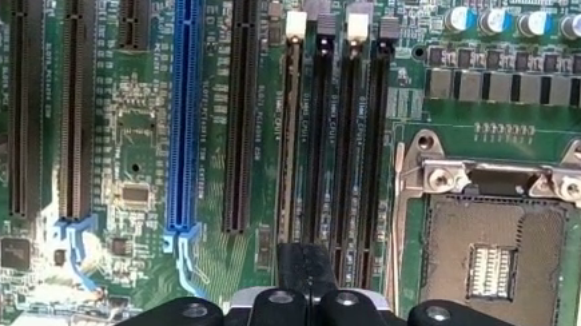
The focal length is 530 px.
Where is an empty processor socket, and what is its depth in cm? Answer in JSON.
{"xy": [494, 250], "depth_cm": 19.2}
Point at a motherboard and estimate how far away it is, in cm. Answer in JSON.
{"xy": [142, 143], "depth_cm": 19.8}
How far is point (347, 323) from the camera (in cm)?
10.0
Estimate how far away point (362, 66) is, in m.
0.189
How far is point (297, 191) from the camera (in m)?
0.194
